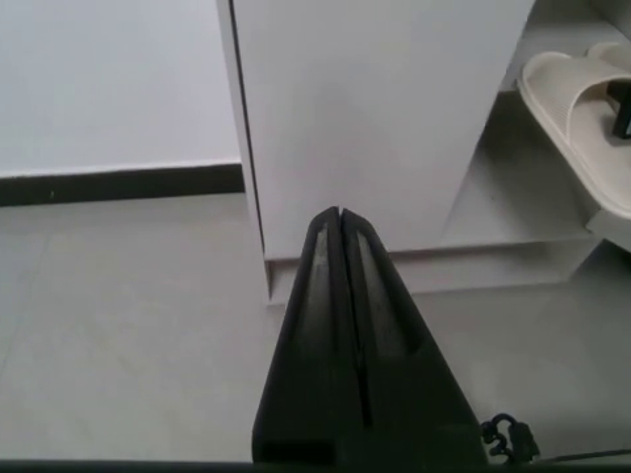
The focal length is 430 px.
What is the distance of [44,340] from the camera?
0.613 m

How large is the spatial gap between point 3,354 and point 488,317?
2.368 ft

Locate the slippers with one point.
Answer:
[590, 118]

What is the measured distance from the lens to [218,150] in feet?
2.309

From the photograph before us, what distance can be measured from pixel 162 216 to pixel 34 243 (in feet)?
0.691

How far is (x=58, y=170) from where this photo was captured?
0.692 meters

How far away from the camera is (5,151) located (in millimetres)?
660

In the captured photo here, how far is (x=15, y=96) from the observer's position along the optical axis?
0.597 metres

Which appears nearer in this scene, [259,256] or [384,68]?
[384,68]

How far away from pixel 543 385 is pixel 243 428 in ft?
1.390

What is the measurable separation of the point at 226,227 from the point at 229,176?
0.291 ft

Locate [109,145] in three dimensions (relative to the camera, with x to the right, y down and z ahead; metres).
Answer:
(-0.328, -0.145, 0.673)

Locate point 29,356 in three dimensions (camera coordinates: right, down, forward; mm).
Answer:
(-411, 173, 599)

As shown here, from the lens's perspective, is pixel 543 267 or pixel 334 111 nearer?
pixel 334 111

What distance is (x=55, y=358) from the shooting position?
600mm

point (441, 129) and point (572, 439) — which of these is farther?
point (572, 439)

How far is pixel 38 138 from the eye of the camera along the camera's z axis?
649 millimetres

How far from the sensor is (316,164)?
43.6 centimetres
